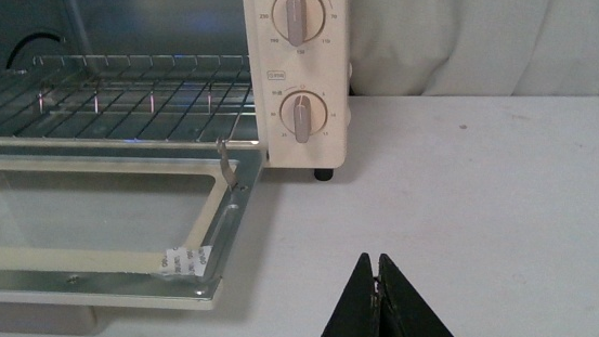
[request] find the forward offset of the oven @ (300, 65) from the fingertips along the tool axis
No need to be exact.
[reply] ~0.23 m
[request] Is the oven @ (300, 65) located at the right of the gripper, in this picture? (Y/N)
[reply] N
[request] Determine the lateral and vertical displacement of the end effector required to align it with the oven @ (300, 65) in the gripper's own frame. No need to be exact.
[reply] left: 0.03 m and down: 0.02 m
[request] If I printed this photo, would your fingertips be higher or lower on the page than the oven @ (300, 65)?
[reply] lower
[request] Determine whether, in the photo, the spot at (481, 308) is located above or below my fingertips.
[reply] below
